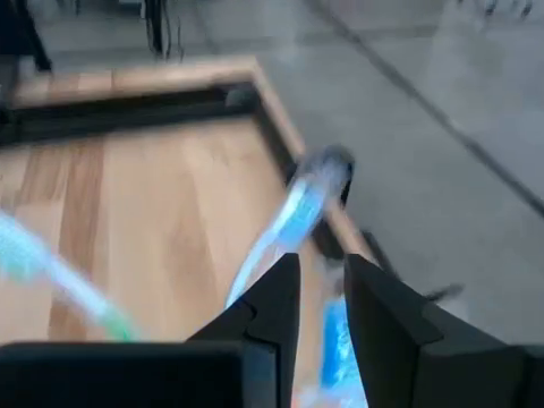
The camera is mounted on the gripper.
**Within 4 centimetres, is the end effector aimed at the blue toothbrush near [289, 231]?**
Yes.

**What's the sideways correction so the jaws line up with the teal-headed brush near [10, 245]? No need to be exact. Reply in plain English.**
13 centimetres to the left to line up with the teal-headed brush near [10, 245].

**How far forward until the jaws are level with the blue toothbrush near [289, 231]? No need to be exact. Reply in plain English.**
6 centimetres ahead.

**How far forward must the end effector still travel before its fingertips come level with the teal-headed brush near [10, 245]? No need to be exact. Reply in plain English.**
I'd say 4 centimetres.

